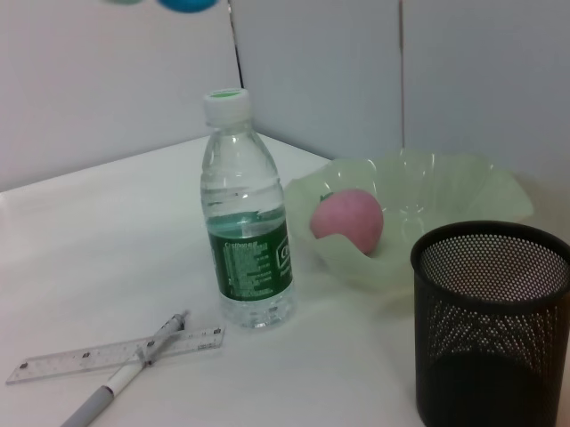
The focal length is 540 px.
Prompt: Is the fruit plate seen at column 419, row 208 nearer the camera than the pale grey panelled wall seen at column 338, row 80 is?
Options: Yes | No
Response: Yes

Prompt: distance camera the pink peach seen at column 347, row 220
Options: 11.0 cm | 5.4 cm | 46.3 cm | 22.6 cm
Response: 46.3 cm

Prompt: Can you estimate how far the fruit plate seen at column 419, row 208 is from the pale grey panelled wall seen at column 338, row 80?
Options: 168.2 cm | 84.8 cm | 42.8 cm | 21.6 cm
Response: 21.6 cm

Prompt: Please compare the spot at column 209, row 181 and the spot at column 275, row 121 and say which is nearer to the camera.
Options: the spot at column 209, row 181 | the spot at column 275, row 121
Response: the spot at column 209, row 181

Prompt: The spot at column 406, row 381: less than 28 cm from camera?
Options: No | Yes
Response: No

